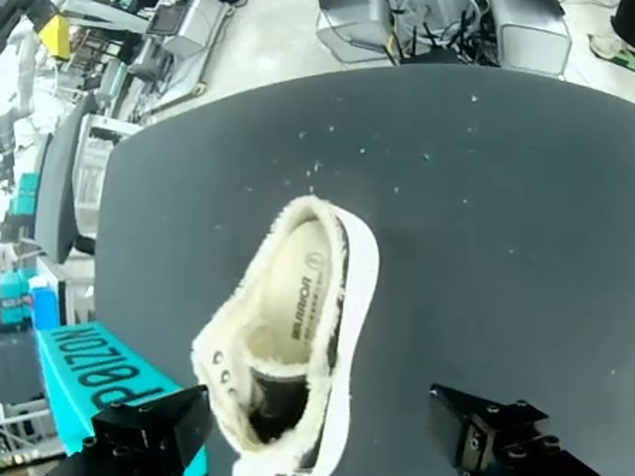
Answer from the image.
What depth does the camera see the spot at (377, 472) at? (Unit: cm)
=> 20.1 cm
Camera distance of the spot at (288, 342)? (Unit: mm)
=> 230 mm
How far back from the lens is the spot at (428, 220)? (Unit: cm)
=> 20.8 cm
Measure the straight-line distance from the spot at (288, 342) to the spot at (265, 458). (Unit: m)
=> 0.095 m
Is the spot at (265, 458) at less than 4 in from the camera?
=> No
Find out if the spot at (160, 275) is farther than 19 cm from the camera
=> Yes
